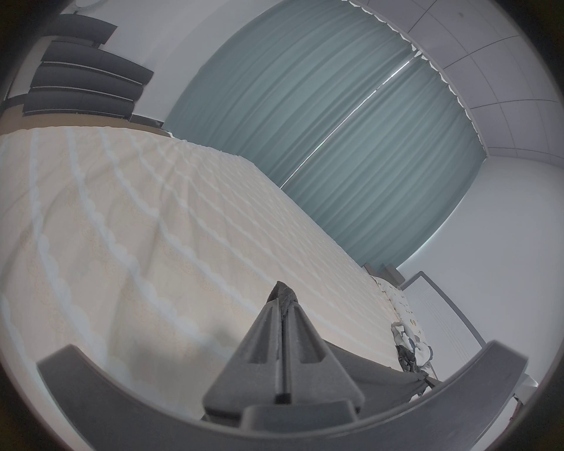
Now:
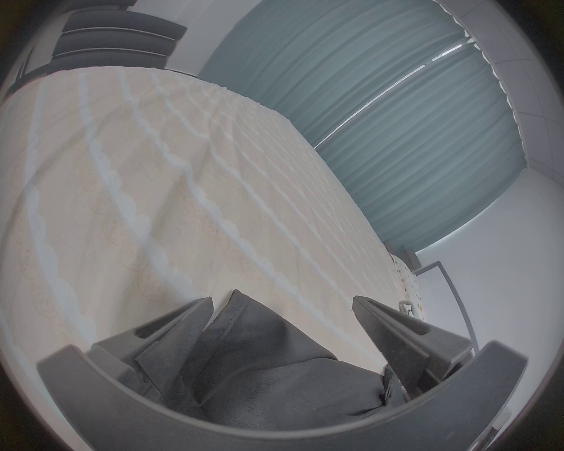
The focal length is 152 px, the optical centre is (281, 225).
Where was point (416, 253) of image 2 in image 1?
[397, 268]
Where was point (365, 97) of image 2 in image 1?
[324, 132]
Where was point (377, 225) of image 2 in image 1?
[353, 250]
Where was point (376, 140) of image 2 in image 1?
[339, 171]
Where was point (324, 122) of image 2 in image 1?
[288, 161]
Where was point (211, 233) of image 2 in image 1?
[167, 336]
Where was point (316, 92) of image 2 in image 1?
[277, 132]
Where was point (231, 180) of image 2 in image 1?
[185, 262]
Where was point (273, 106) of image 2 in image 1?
[238, 149]
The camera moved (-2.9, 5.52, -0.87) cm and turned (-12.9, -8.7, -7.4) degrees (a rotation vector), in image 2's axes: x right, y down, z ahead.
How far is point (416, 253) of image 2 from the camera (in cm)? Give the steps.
Match in image 1: (397, 268)
Lens distortion: too large to triangulate
Depth ≈ 151.4 cm
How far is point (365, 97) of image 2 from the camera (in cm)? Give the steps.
Match in image 1: (324, 132)
Lens distortion: too large to triangulate
Depth ≈ 95.9 cm
